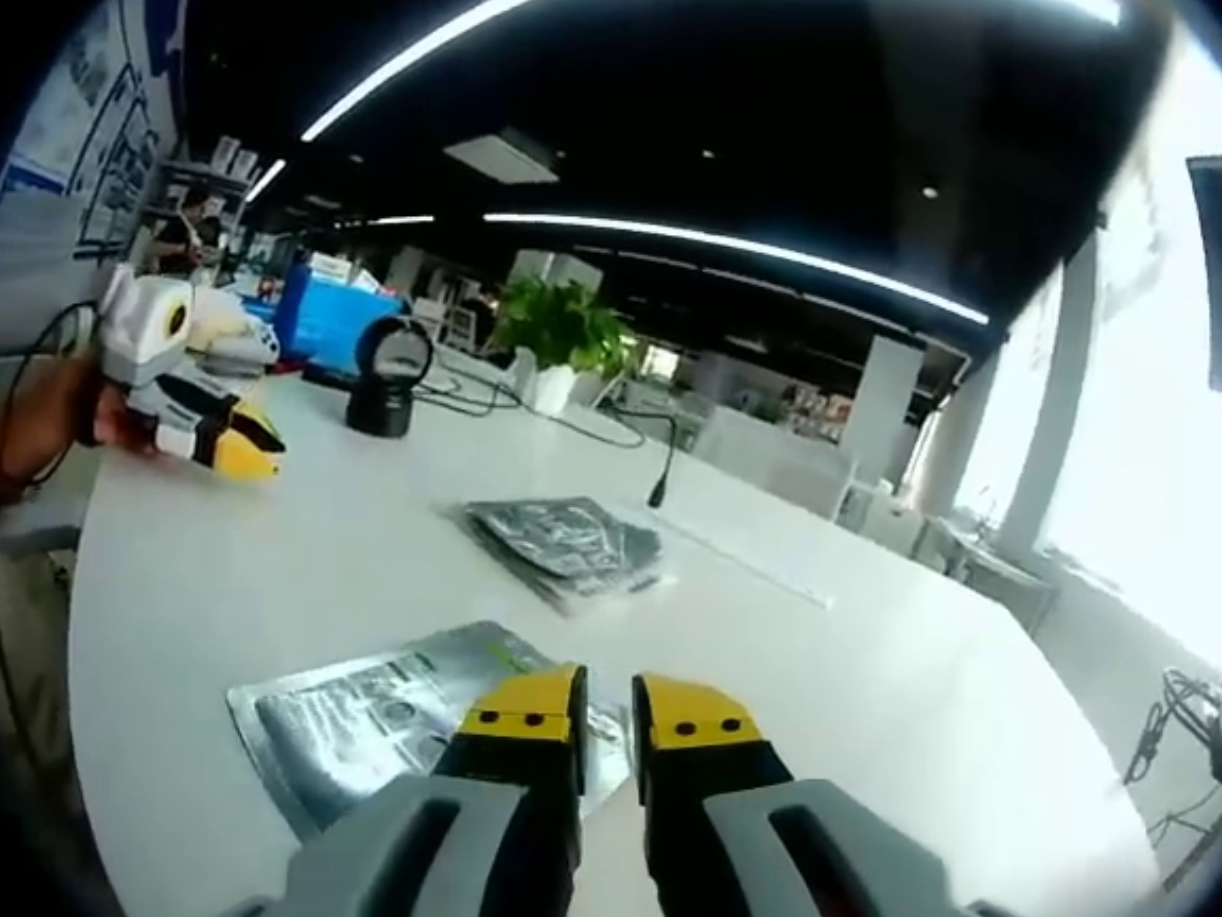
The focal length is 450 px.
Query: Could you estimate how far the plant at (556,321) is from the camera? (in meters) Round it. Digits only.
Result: 0.95
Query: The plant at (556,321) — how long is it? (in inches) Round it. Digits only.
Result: 11
